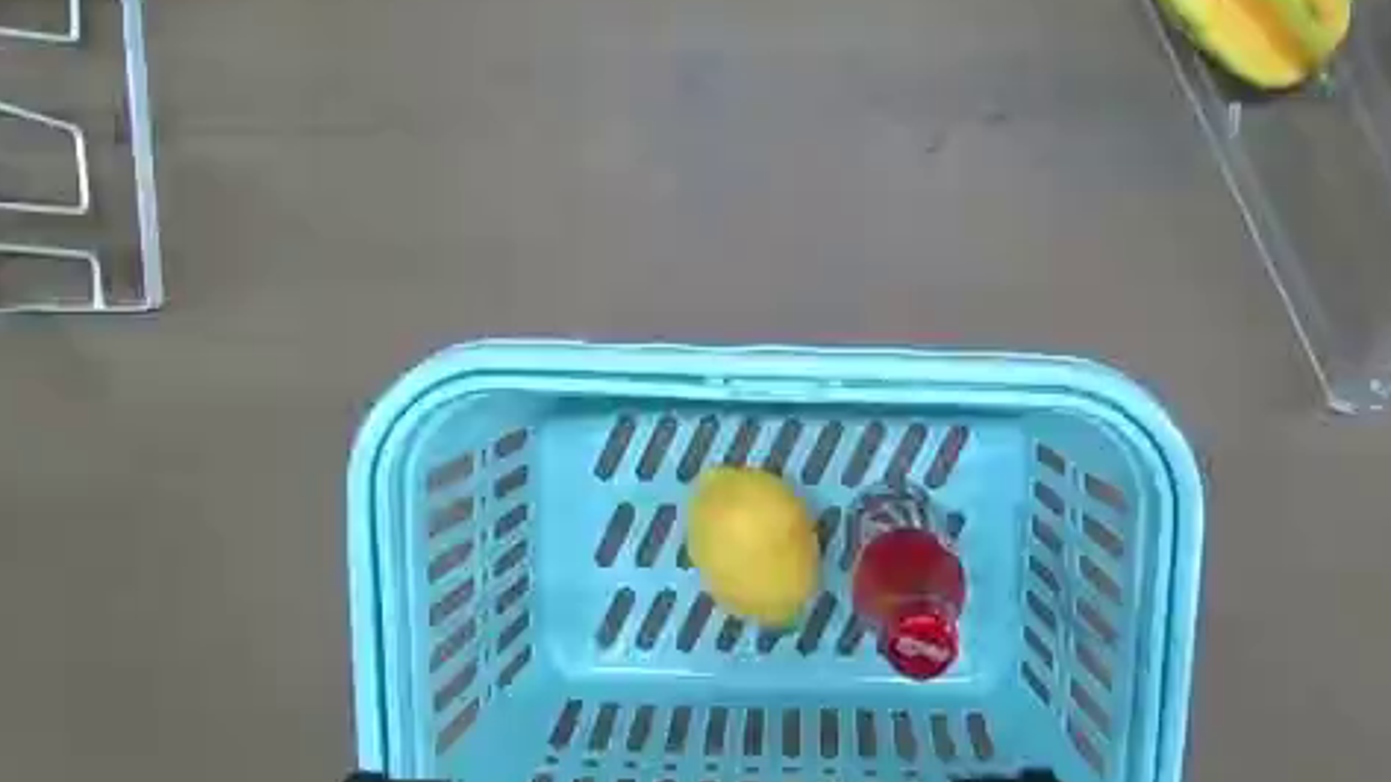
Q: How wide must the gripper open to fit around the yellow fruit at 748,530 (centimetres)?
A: 6.2 cm
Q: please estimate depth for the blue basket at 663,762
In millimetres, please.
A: 547 mm
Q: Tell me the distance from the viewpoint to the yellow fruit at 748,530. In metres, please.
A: 0.554 m
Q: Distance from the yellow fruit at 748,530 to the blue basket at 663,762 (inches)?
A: 4.7 in
